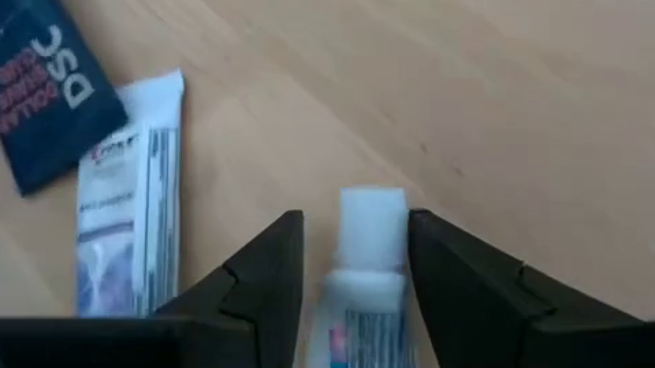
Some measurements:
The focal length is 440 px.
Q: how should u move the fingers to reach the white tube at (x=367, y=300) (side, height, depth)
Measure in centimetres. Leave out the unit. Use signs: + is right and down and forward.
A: (+0.3, +1.6, -0.7)
